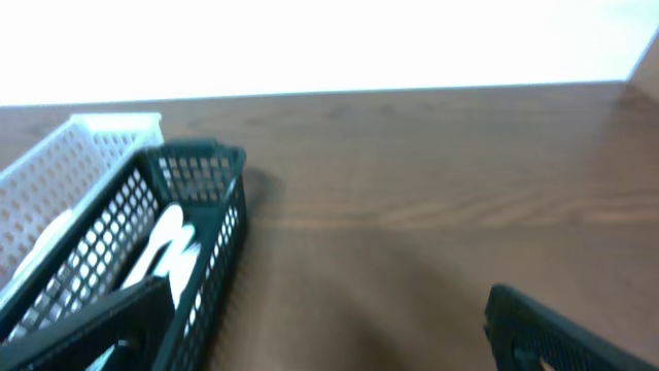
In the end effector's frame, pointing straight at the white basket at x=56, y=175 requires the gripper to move down.
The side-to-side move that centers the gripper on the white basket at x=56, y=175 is 32 cm left.
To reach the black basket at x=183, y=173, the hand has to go left.
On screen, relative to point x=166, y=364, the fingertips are higher.
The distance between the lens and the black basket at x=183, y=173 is 38 cm.
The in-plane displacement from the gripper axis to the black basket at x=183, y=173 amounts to 16 cm left and 8 cm down.
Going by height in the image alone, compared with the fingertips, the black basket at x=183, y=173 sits higher.
